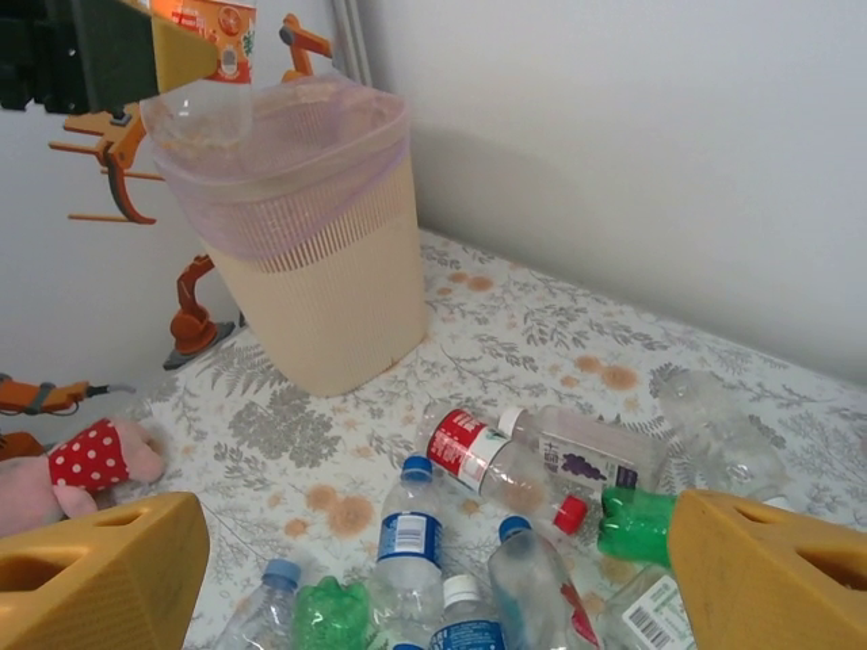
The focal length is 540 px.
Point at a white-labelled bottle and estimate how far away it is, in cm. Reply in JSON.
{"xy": [594, 454], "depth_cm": 48.7}
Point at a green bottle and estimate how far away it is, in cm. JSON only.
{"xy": [637, 515], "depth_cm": 44.0}
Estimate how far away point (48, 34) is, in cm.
25.4
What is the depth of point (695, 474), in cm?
51.9
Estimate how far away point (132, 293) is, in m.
0.736
